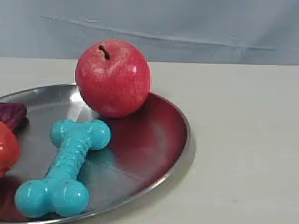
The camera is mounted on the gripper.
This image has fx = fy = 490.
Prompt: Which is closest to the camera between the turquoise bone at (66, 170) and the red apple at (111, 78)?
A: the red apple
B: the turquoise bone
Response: B

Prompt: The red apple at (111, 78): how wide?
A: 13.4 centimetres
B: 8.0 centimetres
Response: B

